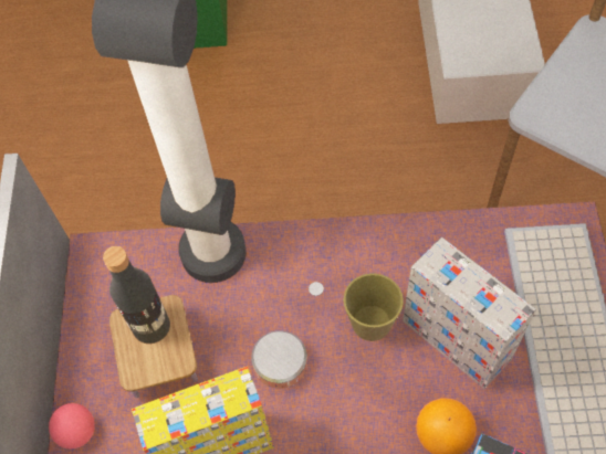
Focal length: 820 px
Question: Please tell me the depth of the spot at <473, 134> as seen from the camera.
Answer: About 8.3 ft.

Question: Which is at a greater distance from the camera, the box at pixel <204, 426> or the keyboard at pixel <575, 366>?
Answer: The keyboard sits farther back.

Question: How do the spot at <231, 387> and the spot at <342, 254> compare, which is closer to the camera?
Answer: I'd say the spot at <231, 387>.

